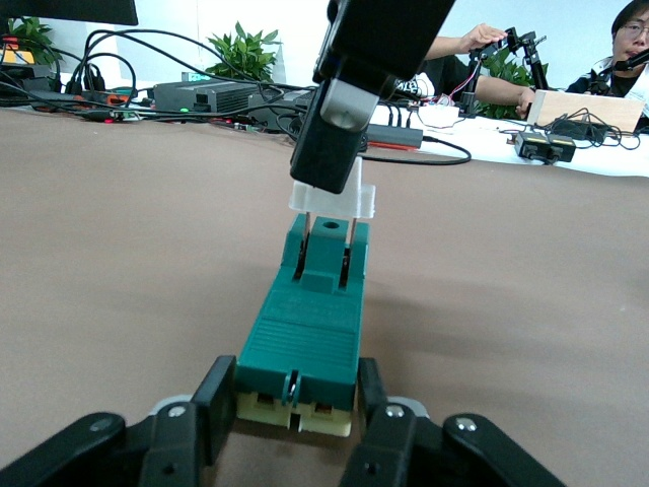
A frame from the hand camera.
Compute the depth of the point at (356, 363) in camera coordinates. Use cm.
14.4 cm
Distance of the point at (293, 437) from the lens in cm?
14.8 cm
what's the gap in depth from the point at (403, 435) to the point at (401, 305)
Use cm.
12.9 cm
Distance, the point at (356, 363) to the point at (293, 437) in cm?
3.8 cm
